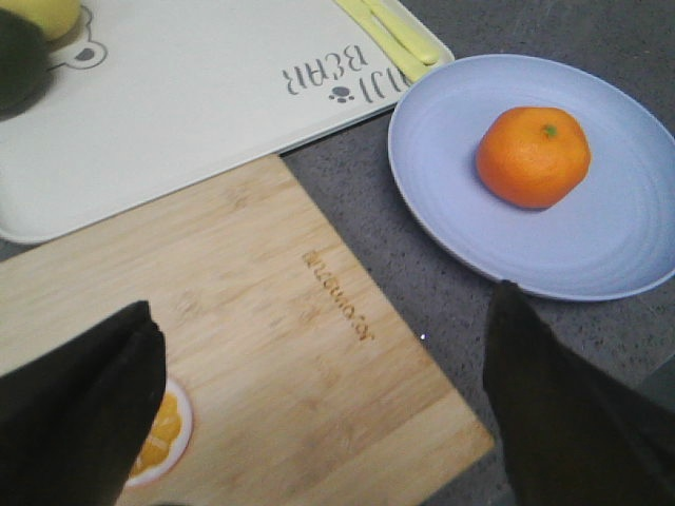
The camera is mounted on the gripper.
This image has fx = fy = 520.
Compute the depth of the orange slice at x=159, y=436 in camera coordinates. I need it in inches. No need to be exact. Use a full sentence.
In camera coordinates, the orange slice at x=159, y=436 has a depth of 10 in.
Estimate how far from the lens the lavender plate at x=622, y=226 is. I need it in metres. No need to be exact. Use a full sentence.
Along the camera's viewing axis, the lavender plate at x=622, y=226 is 0.37 m out.
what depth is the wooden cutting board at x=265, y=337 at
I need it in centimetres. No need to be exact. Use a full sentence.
The range from the camera to the wooden cutting board at x=265, y=337 is 30 cm.
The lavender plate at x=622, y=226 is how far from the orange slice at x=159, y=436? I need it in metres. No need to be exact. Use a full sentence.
The distance of the orange slice at x=159, y=436 from the lavender plate at x=622, y=226 is about 0.33 m.
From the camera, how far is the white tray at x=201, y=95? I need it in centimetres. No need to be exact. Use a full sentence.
The white tray at x=201, y=95 sits 41 cm from the camera.
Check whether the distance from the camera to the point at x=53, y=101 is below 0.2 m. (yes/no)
No
